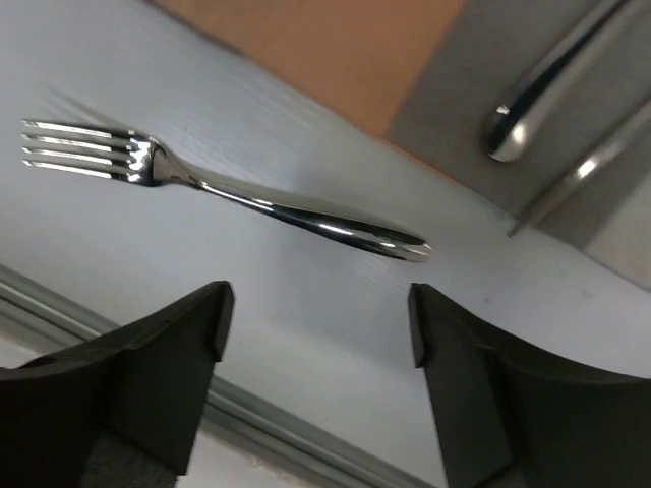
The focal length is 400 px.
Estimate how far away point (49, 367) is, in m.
0.071
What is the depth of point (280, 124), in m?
0.176
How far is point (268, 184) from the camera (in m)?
0.189
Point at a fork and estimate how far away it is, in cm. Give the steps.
Location: (123, 155)
Edge pixels: (25, 133), (410, 231)
Size in pixels = √((410 - 25)² + (231 - 133)²) = 397 px
Actual size ≈ 19.2 cm
Distance = focal length × actual size / size in pixels = 400 × 19.2 / 397 = 19.3 cm
